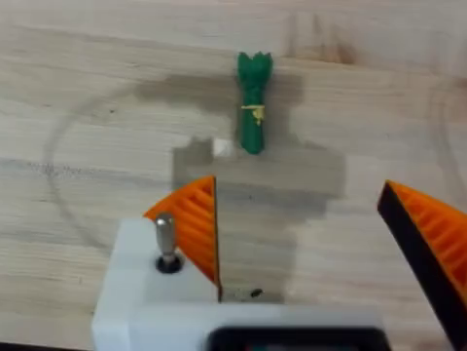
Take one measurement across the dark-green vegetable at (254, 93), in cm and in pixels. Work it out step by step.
Real span ~ 10.0 cm
Edges: (254, 54), (254, 154)
Apparent span = 154 - 54 = 100 px
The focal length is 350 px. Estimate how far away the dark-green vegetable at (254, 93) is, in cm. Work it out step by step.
Distance from the camera = focal length * real span / apparent span = 350 * 10.0 / 100 = 35.0 cm
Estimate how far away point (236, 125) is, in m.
0.380
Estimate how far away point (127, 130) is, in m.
0.380
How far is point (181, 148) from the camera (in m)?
0.384
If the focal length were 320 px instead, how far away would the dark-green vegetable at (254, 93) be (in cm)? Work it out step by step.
Distance from the camera = focal length * real span / apparent span = 320 * 10.0 / 100 = 32.0 cm
